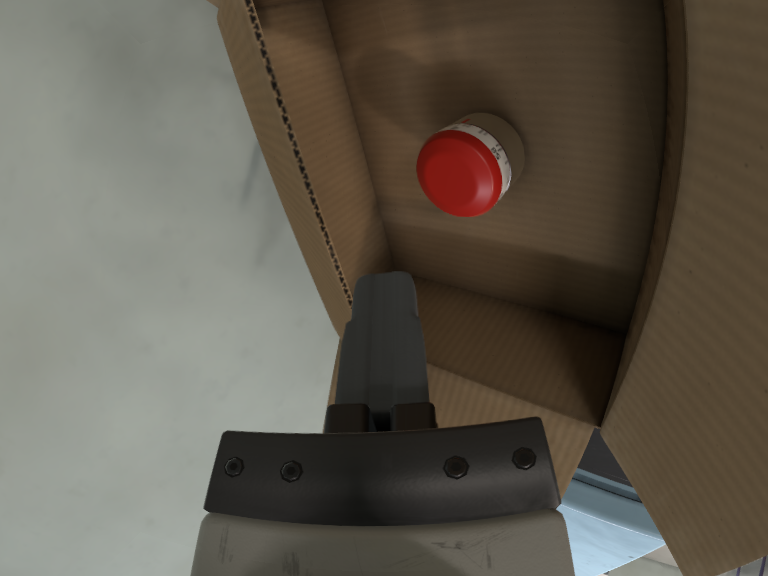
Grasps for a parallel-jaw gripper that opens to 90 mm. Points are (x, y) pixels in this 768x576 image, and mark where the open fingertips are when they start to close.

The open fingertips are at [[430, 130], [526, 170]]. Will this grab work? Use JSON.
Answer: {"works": true}

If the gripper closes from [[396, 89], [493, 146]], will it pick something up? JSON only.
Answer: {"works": false, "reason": "finger_hits_object"}

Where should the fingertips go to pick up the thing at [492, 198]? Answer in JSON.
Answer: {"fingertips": [[433, 117], [511, 208]]}

